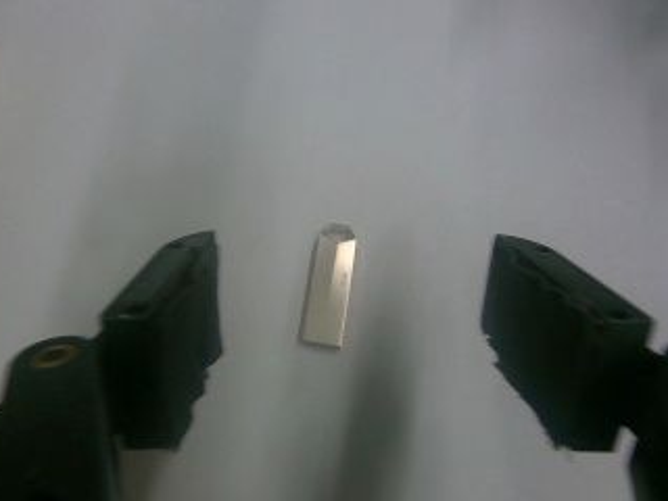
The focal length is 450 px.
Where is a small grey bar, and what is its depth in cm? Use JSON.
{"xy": [337, 243], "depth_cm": 14.8}
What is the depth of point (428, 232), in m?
0.149
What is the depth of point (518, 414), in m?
0.132
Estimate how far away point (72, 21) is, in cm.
17.6
